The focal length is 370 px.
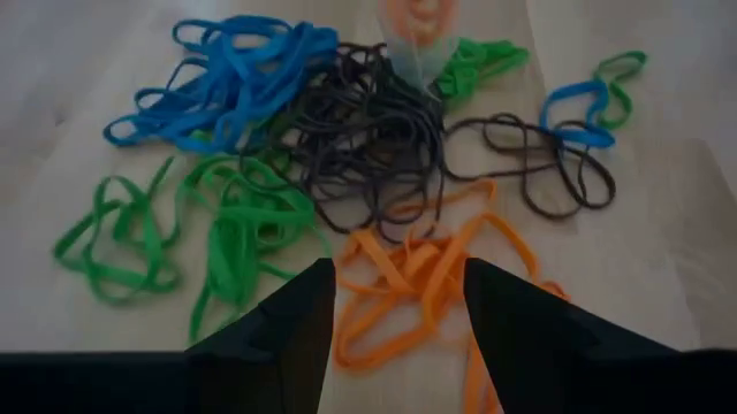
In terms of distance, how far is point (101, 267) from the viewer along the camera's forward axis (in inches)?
7.12

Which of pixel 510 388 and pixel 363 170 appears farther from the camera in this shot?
pixel 363 170

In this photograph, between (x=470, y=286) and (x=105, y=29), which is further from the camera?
(x=105, y=29)

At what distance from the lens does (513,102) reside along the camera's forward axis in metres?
0.23

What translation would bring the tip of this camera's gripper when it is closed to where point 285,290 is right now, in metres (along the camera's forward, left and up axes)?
(-0.026, 0.029, 0.001)

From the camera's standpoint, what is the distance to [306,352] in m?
0.07

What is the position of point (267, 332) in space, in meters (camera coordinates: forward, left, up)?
(0.064, 0.018, -0.021)

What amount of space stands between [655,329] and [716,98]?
0.17m

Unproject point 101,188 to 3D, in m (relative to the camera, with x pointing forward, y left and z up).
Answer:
(0.193, 0.140, 0.012)

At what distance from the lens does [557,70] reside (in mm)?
247

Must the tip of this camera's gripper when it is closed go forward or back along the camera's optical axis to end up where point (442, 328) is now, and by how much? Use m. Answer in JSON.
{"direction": "forward", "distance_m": 0.053}

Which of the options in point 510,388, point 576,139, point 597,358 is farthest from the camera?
point 576,139

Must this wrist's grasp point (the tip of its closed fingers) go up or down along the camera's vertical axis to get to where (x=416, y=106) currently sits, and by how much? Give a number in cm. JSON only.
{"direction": "up", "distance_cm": 8.0}

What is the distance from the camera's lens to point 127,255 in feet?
0.61

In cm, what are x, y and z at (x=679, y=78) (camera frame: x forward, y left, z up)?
(24.0, -20.1, 8.6)

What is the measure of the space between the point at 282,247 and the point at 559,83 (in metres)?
0.20

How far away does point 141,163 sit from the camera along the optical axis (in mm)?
216

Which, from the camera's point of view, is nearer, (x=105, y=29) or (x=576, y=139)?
(x=576, y=139)

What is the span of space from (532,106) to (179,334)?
0.759 ft

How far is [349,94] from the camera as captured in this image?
0.22m

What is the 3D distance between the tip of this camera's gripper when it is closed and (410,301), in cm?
6.5

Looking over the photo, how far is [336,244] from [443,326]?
6.4 cm

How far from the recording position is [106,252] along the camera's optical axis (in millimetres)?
188

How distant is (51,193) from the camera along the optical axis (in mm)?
206

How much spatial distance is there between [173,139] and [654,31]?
1.094 feet

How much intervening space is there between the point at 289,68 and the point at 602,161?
7.43 inches

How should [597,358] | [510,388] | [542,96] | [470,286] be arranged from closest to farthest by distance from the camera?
[597,358] → [510,388] → [470,286] → [542,96]
